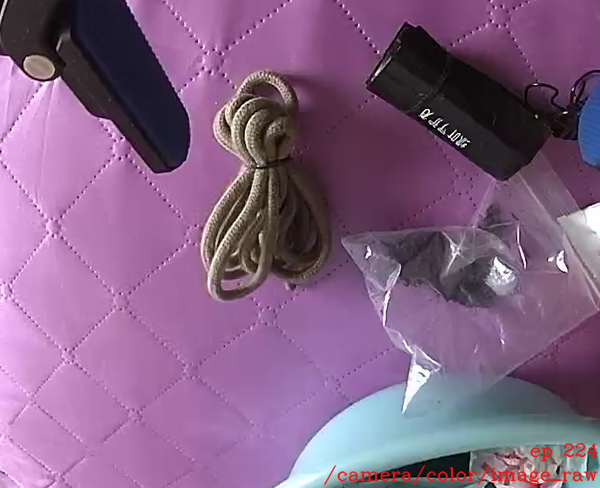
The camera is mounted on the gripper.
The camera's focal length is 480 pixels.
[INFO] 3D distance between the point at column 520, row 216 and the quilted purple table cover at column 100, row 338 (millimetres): 242
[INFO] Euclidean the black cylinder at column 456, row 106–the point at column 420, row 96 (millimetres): 15
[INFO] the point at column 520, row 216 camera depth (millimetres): 213
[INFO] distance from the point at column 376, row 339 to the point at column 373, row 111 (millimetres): 122
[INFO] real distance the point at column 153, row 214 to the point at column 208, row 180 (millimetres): 34
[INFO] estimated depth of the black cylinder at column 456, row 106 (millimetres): 184
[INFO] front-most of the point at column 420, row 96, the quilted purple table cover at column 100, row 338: point at column 420, row 96
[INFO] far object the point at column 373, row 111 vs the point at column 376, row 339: point at column 376, row 339
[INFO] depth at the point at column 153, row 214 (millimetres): 234
